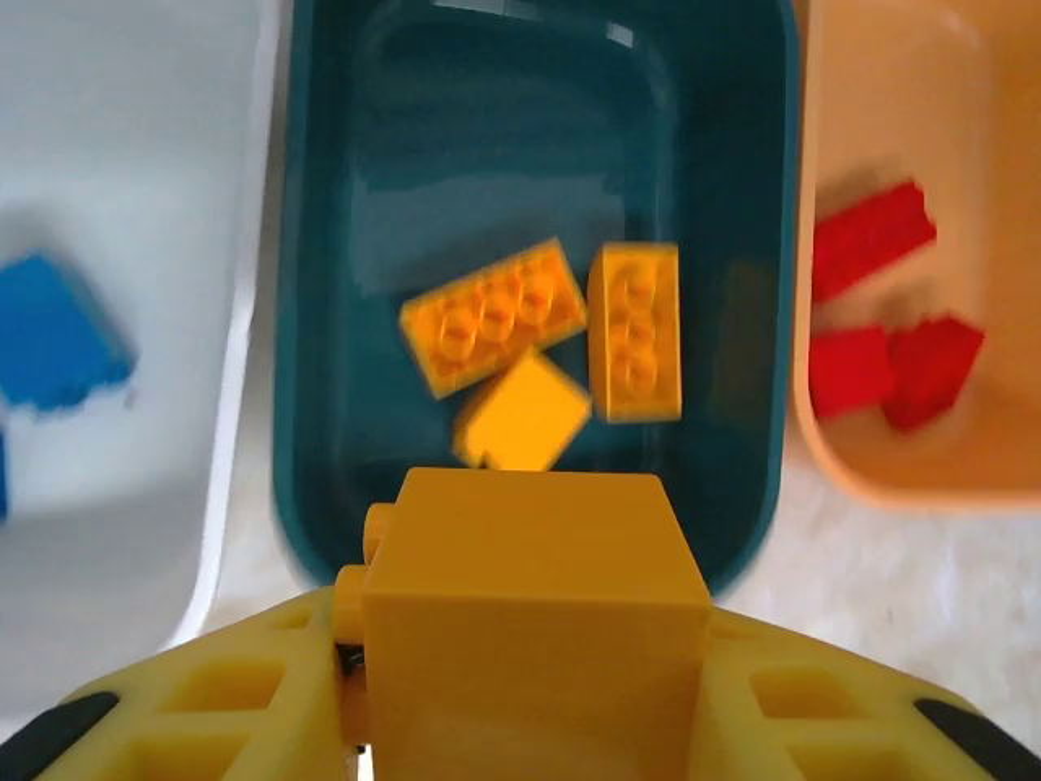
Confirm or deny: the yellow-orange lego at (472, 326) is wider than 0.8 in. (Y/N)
Y

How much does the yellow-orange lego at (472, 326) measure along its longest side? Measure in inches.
2.6 in

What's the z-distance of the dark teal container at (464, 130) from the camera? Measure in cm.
25.3 cm

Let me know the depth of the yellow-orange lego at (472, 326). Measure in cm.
23.3 cm

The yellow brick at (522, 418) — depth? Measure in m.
0.228 m

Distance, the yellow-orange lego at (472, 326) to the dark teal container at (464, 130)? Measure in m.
0.082 m

